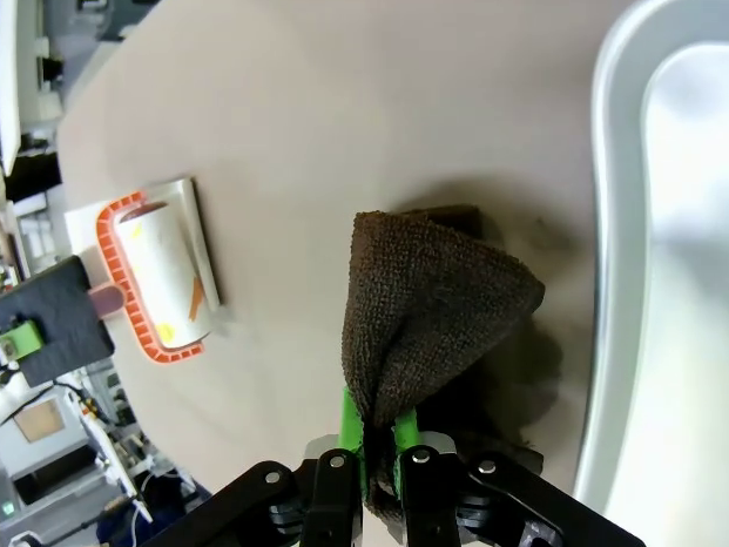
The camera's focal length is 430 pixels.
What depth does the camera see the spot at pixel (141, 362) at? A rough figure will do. 55 cm
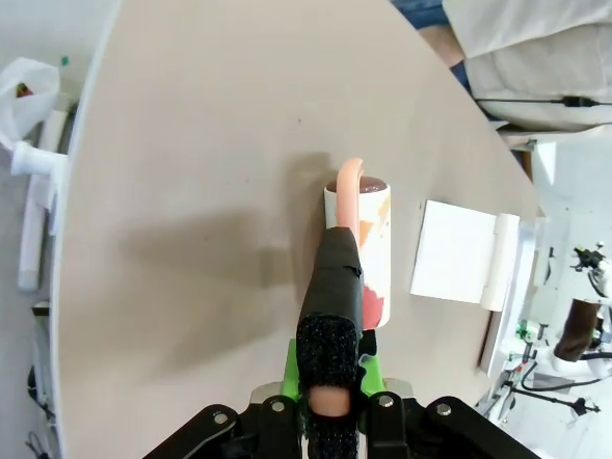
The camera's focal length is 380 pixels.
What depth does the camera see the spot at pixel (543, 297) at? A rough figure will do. 301 cm
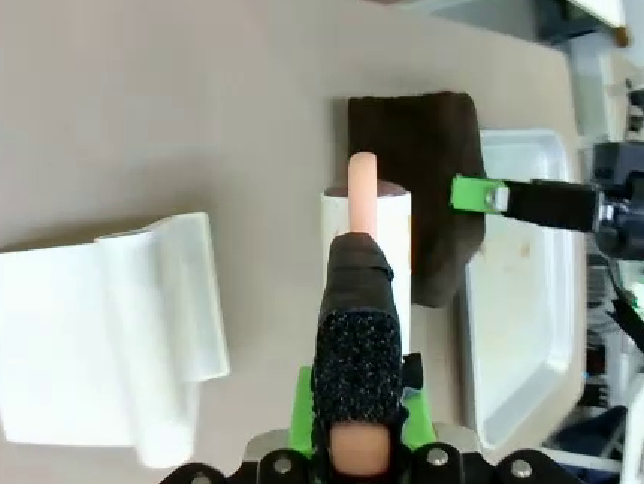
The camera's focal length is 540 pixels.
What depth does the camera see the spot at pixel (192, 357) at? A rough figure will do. 28 cm
